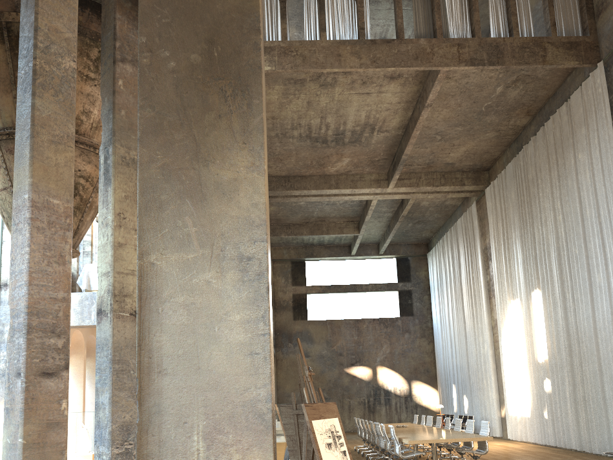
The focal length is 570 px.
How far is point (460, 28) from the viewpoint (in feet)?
45.8

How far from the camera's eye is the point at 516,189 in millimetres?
17524

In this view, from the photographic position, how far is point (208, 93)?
5233 mm

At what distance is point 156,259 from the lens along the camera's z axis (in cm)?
477

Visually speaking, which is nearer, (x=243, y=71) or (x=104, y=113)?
(x=243, y=71)

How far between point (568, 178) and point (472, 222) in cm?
752

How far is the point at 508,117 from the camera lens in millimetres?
16817

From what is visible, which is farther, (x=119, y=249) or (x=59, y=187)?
(x=119, y=249)

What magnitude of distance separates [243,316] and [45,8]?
9.09 ft

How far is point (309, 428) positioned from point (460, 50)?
11145 mm

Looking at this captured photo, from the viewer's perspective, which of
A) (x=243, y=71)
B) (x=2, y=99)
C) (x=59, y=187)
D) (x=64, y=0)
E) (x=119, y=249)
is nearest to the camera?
(x=59, y=187)

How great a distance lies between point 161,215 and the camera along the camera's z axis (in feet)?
16.0

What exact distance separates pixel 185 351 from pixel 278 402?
2363 centimetres

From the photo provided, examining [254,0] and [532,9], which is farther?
[532,9]

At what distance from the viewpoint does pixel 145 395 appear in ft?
14.6

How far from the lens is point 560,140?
14887mm

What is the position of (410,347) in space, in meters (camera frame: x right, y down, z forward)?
(5.23, 5.86, 27.95)

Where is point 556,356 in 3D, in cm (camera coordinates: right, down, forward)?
(666, 334, 1472)

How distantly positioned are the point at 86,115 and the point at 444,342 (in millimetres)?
21246

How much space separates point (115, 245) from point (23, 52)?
2.03 m

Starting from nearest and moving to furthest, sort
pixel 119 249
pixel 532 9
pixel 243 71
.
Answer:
pixel 243 71 → pixel 119 249 → pixel 532 9

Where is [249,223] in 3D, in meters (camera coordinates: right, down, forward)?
(-0.48, -0.05, 4.89)

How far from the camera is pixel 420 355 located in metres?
27.9
